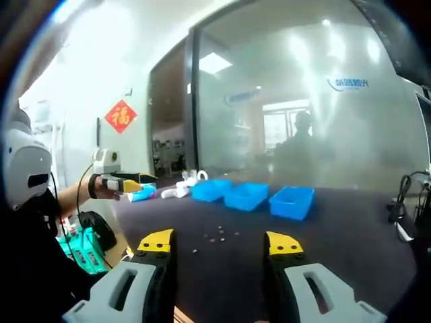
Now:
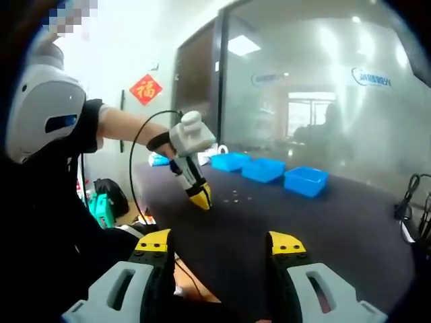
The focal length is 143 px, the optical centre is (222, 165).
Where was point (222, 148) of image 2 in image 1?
[201, 173]
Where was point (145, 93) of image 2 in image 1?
[120, 120]
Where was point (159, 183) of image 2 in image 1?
[141, 223]
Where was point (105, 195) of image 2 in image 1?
[90, 229]
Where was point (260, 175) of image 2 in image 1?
[244, 204]
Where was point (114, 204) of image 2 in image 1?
[101, 237]
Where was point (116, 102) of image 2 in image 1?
[92, 131]
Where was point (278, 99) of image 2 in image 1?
[253, 113]
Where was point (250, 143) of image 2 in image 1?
[230, 163]
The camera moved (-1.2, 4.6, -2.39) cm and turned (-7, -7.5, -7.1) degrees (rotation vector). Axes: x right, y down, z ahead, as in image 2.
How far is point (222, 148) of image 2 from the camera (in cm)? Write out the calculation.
Match in image 1: (201, 173)
Lens distortion: small
Without the rotation = (201, 173) rotated by (7, 7.5, 7.1) degrees = (220, 154)
Disparity in y = 154 - 148 = 6 px, too small to triangulate
Estimated depth ≈ 108.8 cm
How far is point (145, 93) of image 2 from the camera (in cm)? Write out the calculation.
Match in image 1: (120, 120)
Lens distortion: too large to triangulate
Estimated depth ≈ 147.5 cm
